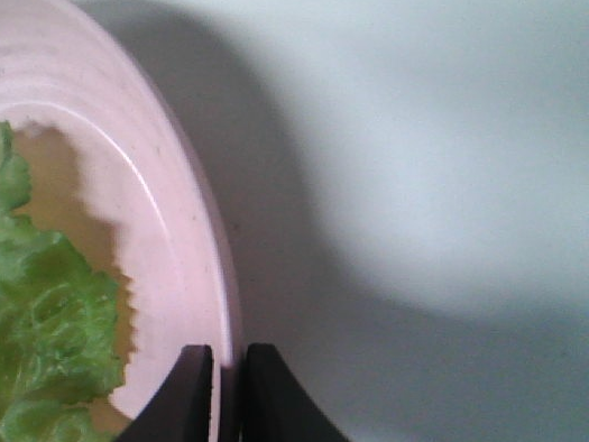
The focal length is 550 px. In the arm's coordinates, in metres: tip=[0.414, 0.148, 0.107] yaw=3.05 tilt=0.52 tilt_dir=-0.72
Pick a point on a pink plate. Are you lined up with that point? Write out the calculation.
Pink plate: pixel (24, 60)
Where the gripper would land: (229, 386)
Gap right in the image ≈ -0.080 m
Gap up in the image ≈ 0.081 m
Image right, in the arm's axes = (cos(yaw), sin(yaw)) = (cos(3.05), sin(3.05)) = (-0.996, 0.091)
Image up, in the arm's axes = (-sin(yaw), cos(yaw)) = (-0.091, -0.996)
Move = gap right × image right + gap up × image up = -0.080 × (-0.996, 0.091) + 0.081 × (-0.091, -0.996) = (0.072, -0.088) m
Target = tip + move = (0.414, 0.148) + (0.072, -0.088) = (0.486, 0.060) m
Length of the move = √(0.072² + (-0.088)²) = 0.114 m
Lined up (within 0.02 m)? 0.114 ≥ 0.02, so no
